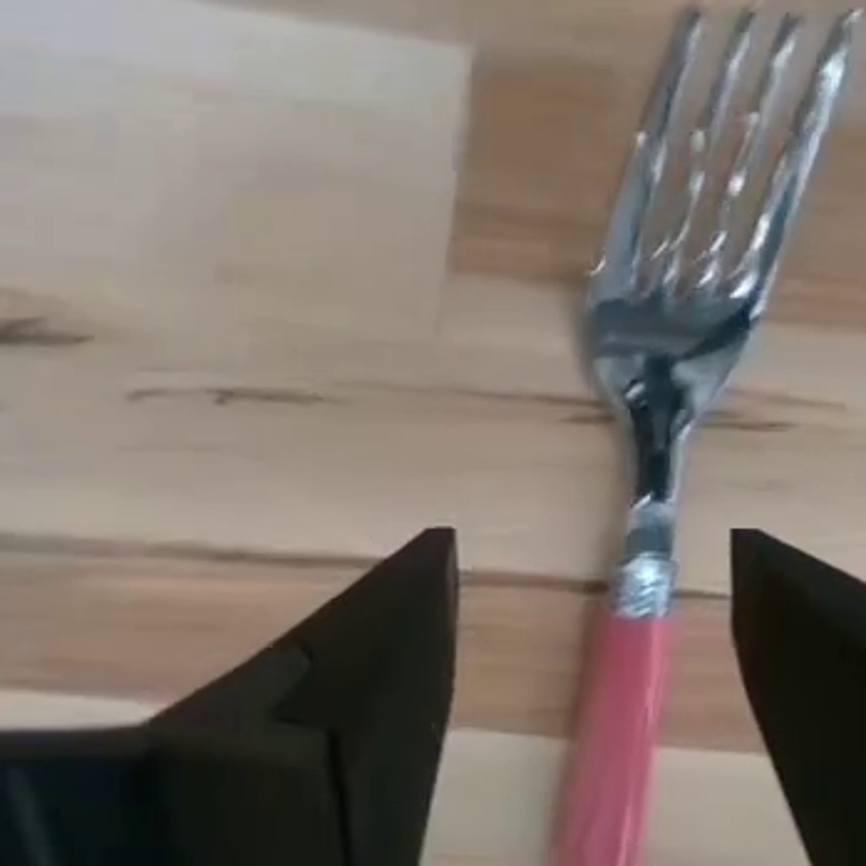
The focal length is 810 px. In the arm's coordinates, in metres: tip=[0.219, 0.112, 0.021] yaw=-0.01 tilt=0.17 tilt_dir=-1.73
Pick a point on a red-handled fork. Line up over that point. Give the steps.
Red-handled fork: at (658, 472)
Going straight down, the gripper lands at: (594, 438)
Error right in the image ≈ 0.011 m
Error up in the image ≈ -0.006 m
Image right, in the arm's axes = (cos(yaw), sin(yaw)) = (cos(-0.01), sin(-0.01)) = (1.000, -0.010)
Image up, in the arm's axes = (-sin(yaw), cos(yaw)) = (0.010, 1.000)
Move = error right × image right + error up × image up = 0.011 × (1.000, -0.010) + (-0.006) × (0.010, 1.000) = (0.011, -0.006) m
Target = tip + move = (0.219, 0.112) + (0.011, -0.006) = (0.230, 0.106) m
Length of the move = √(0.011² + (-0.006)²) = 0.013 m
Lined up before the move (within 0.02 m)? 0.013 < 0.02, so yes
